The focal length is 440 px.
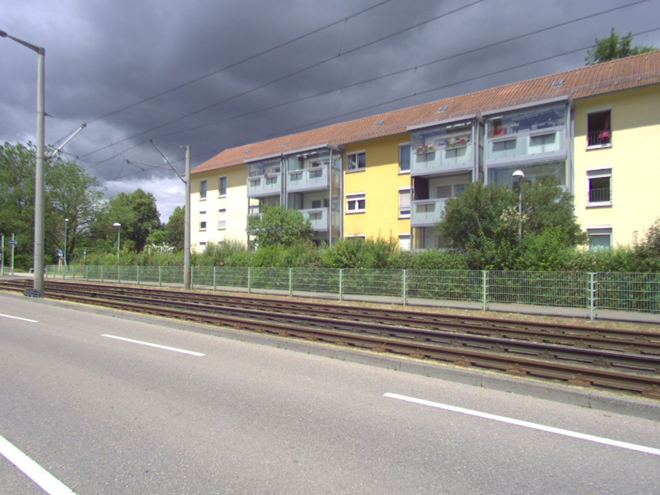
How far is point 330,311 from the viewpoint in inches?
489

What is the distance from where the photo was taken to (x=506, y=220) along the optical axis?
624 inches

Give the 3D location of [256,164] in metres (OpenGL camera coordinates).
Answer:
(-5.27, 5.80, -31.34)

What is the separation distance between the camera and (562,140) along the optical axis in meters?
20.5

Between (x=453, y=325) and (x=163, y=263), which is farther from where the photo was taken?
(x=163, y=263)

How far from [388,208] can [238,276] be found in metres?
10.1

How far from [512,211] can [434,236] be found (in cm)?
1095

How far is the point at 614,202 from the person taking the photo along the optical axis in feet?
68.7

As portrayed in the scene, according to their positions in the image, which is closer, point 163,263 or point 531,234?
point 531,234

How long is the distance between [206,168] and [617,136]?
2878cm

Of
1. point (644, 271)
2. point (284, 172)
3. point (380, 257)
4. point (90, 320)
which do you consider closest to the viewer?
point (90, 320)

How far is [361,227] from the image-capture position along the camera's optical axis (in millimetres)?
28265

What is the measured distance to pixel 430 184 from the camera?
2579 centimetres

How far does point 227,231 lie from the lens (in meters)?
35.5

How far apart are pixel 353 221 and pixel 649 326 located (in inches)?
762

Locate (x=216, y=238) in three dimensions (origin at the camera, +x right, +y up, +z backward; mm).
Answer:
(-9466, 721, -36233)

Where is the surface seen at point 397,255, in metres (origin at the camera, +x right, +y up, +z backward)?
(2.51, -0.31, -17.18)

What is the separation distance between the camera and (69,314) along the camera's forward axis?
1123 centimetres

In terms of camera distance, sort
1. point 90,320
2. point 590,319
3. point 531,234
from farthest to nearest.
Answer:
point 531,234 → point 590,319 → point 90,320

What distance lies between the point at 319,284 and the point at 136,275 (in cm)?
1240

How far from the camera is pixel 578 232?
14.4 m

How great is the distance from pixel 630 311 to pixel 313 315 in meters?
8.34

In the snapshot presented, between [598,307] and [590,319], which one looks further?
[598,307]
